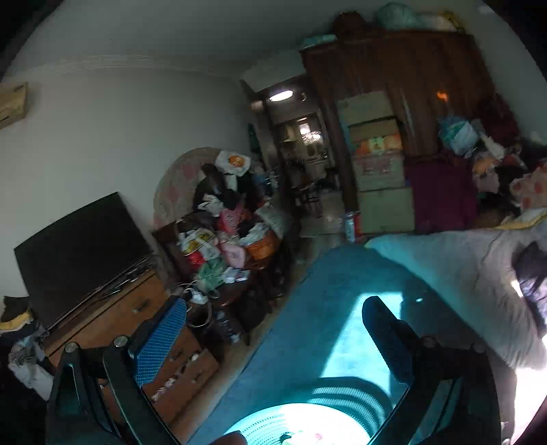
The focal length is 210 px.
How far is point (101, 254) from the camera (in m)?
0.891
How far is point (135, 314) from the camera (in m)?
0.866
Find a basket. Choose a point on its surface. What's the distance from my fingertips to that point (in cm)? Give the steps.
Where the fingertips would meet: pixel (272, 290), depth ≈ 13.1 cm
Basket: pixel (265, 248), depth ≈ 173.6 cm
Ahead = object depth - fingertip depth = 173.6 - 13.1 = 160.5 cm
Right of the fingertips ≈ -6.5 cm
Down from the fingertips ≈ 6.8 cm
Total distance = √(ahead² + right² + down²) = √(160.5² + (-6.5)² + 6.8²) = 160.8 cm
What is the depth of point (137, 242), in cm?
106.5
